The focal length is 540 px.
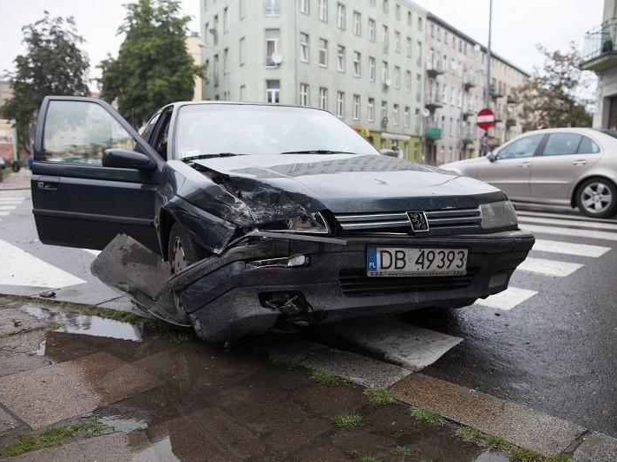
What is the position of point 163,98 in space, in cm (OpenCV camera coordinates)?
(-1069, -980, 4017)

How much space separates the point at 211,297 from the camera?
2796 millimetres

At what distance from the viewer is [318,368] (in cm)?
299

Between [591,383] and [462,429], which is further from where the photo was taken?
[591,383]

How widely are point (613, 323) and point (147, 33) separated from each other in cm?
4250

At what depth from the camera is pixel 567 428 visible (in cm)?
231

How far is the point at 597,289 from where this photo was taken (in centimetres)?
466

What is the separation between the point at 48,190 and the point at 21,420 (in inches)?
116

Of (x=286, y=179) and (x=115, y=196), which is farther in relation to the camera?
(x=115, y=196)

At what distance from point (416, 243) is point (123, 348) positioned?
6.39 ft

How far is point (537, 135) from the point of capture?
1008cm

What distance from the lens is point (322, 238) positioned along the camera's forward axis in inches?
104

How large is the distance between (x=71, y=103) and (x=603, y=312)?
195 inches

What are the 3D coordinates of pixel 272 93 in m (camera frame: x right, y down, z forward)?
(-2.51, -9.76, 38.32)

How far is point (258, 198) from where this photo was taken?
9.10 feet

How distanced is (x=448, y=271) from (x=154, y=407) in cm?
165

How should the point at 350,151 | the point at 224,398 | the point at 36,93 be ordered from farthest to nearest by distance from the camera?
the point at 36,93
the point at 350,151
the point at 224,398

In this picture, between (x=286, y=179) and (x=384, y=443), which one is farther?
(x=286, y=179)

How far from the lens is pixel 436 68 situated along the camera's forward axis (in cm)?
5810

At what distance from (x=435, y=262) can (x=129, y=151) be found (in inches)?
101

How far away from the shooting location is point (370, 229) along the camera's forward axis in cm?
274

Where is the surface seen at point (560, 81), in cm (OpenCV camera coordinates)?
(1530, -913, 3253)

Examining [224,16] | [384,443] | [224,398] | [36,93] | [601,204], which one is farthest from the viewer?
[224,16]
